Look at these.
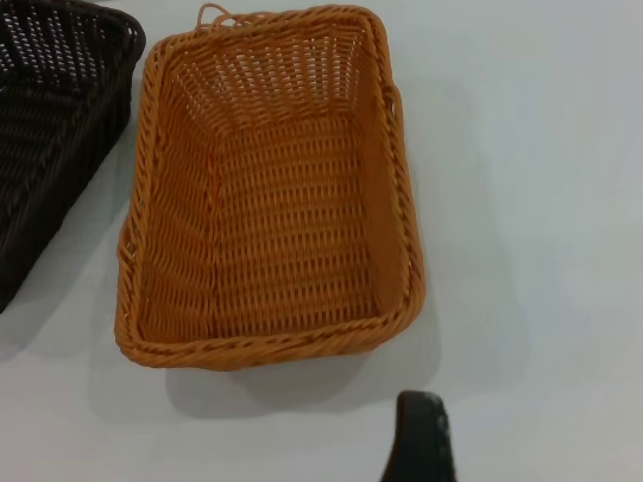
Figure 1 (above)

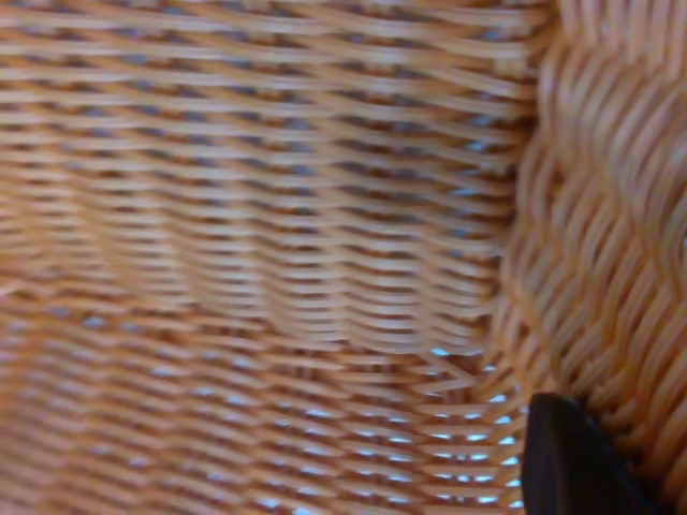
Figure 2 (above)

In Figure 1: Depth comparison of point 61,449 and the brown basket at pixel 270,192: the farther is the brown basket at pixel 270,192.
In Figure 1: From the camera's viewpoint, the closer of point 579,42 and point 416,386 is point 416,386.
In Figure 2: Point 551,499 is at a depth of 9.0 centimeters.
